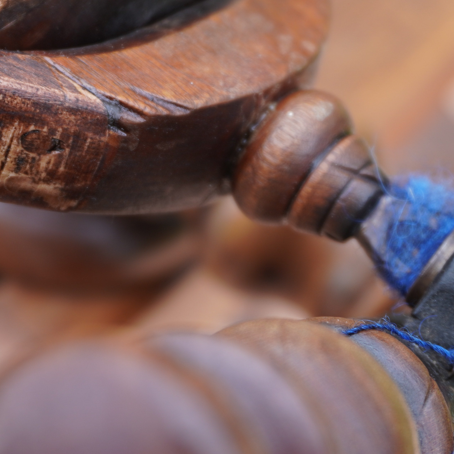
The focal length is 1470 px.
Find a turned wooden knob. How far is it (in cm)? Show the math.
Position in the image: (307, 168)
Endpoints: (263, 118), (357, 223)
Apparent size = sqrt((357 - 263)^2 + (223 - 118)^2) = 141 px
Real size ≈ 2.5 cm
Distance = focal length * real size / apparent size = 1470 * 2.5 / 141 = 26.1 cm
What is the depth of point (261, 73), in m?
0.263
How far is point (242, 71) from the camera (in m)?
0.262
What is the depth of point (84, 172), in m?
0.252
